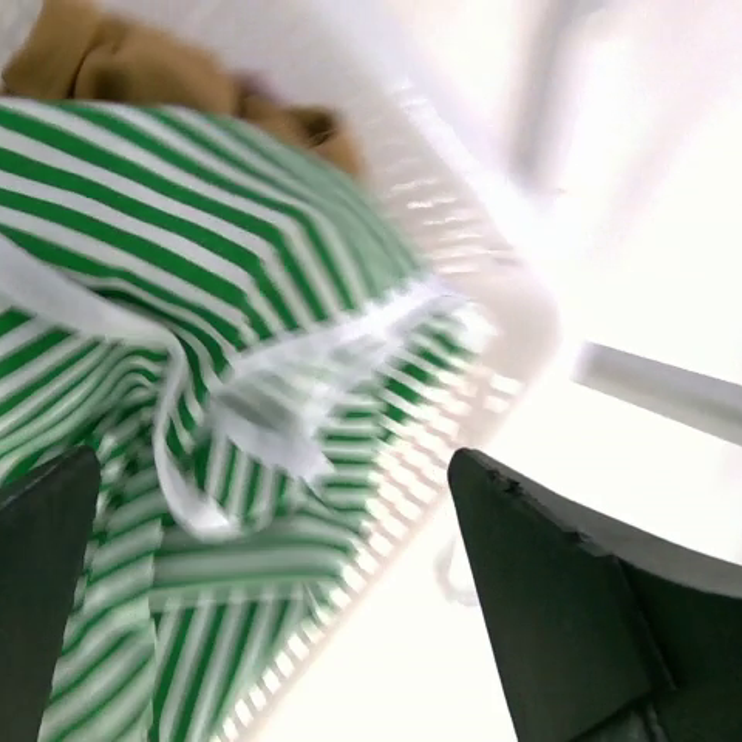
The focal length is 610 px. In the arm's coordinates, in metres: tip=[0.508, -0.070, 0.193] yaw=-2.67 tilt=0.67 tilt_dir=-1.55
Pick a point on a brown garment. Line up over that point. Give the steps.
Brown garment: pixel (84, 53)
Going straight down, the gripper lands at: (240, 408)
Gap right in the picture ≈ -0.037 m
Gap up in the picture ≈ 0.103 m
Picture right, in the arm's axes = (cos(yaw), sin(yaw)) = (cos(-2.67), sin(-2.67)) = (-0.891, -0.454)
Picture up, in the arm's axes = (-sin(yaw), cos(yaw)) = (0.454, -0.891)
Move = gap right × picture right + gap up × picture up = -0.037 × (-0.891, -0.454) + 0.103 × (0.454, -0.891) = (0.080, -0.075) m
New position = tip + move = (0.508, -0.070) + (0.080, -0.075) = (0.588, -0.145) m
Distance to move = √(0.080² + (-0.075)²) = 0.110 m
Already lined up (within 0.02 m)? 0.110 ≥ 0.02, so no
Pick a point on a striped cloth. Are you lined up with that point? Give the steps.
Striped cloth: pixel (211, 228)
Going straight down, the gripper lands at: (240, 408)
Gap right in the picture ≈ -0.009 m
Gap up in the picture ≈ 0.053 m
Picture right, in the arm's axes = (cos(yaw), sin(yaw)) = (cos(-2.67), sin(-2.67)) = (-0.891, -0.454)
Picture up, in the arm's axes = (-sin(yaw), cos(yaw)) = (0.454, -0.891)
Move = gap right × picture right + gap up × picture up = -0.009 × (-0.891, -0.454) + 0.053 × (0.454, -0.891) = (0.032, -0.043) m
New position = tip + move = (0.508, -0.070) + (0.032, -0.043) = (0.540, -0.113) m
Distance to move = √(0.032² + (-0.043)²) = 0.054 m
Lined up (within 0.02 m)? 0.054 ≥ 0.02, so no
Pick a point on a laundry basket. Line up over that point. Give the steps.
Laundry basket: pixel (337, 53)
Going straight down, the gripper lands at: (240, 408)
Gap right in the picture ≈ 0.047 m
Gap up in the picture ≈ 0.111 m
Picture right, in the arm's axes = (cos(yaw), sin(yaw)) = (cos(-2.67), sin(-2.67)) = (-0.891, -0.454)
Picture up, in the arm's axes = (-sin(yaw), cos(yaw)) = (0.454, -0.891)
Move = gap right × picture right + gap up × picture up = 0.047 × (-0.891, -0.454) + 0.111 × (0.454, -0.891) = (0.009, -0.120) m
New position = tip + move = (0.508, -0.070) + (0.009, -0.120) = (0.517, -0.190) m
Distance to move = √(0.009² + (-0.120)²) = 0.120 m
Already lined up (within 0.02 m)? 0.120 ≥ 0.02, so no
